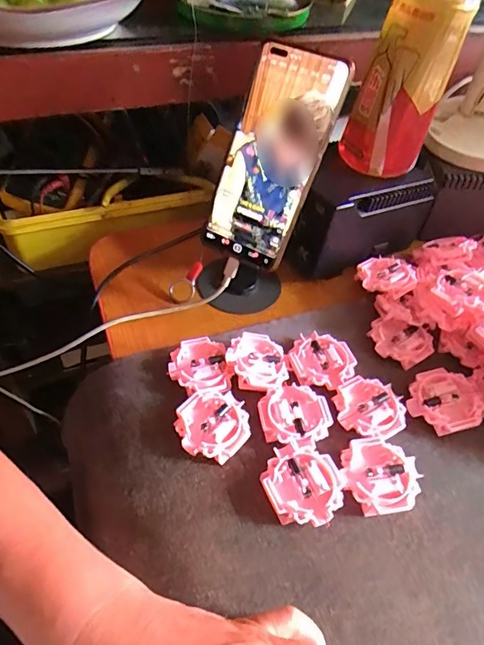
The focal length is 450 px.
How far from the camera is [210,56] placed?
0.42 meters

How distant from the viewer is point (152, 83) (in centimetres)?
41.3

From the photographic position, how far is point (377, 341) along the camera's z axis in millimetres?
403

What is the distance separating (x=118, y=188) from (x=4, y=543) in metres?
0.42

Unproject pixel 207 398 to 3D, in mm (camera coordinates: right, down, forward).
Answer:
(-26, 58, 341)

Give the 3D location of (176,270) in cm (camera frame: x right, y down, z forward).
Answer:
(-6.7, -5.2, 45.3)

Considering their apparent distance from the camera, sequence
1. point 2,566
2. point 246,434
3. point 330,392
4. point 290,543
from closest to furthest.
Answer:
1. point 2,566
2. point 290,543
3. point 246,434
4. point 330,392

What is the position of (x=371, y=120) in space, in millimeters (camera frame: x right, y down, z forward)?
(117, -184, 422)

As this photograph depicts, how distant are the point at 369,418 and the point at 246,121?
0.25 meters

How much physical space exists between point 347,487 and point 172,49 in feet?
1.28

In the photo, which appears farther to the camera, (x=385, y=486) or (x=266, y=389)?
(x=266, y=389)

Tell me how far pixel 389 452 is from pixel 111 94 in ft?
1.25

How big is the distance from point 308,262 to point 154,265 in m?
0.16

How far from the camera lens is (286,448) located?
0.32 meters

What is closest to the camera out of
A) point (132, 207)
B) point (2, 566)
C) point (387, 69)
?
point (2, 566)

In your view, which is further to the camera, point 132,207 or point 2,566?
point 132,207

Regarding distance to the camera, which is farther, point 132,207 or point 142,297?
point 132,207

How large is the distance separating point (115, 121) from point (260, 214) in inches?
10.84

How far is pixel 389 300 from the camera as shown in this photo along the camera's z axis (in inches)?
16.84

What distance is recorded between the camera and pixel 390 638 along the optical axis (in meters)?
0.26

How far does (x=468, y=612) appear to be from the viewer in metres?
0.28

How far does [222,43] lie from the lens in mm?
421

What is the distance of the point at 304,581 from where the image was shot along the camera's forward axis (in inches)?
10.78
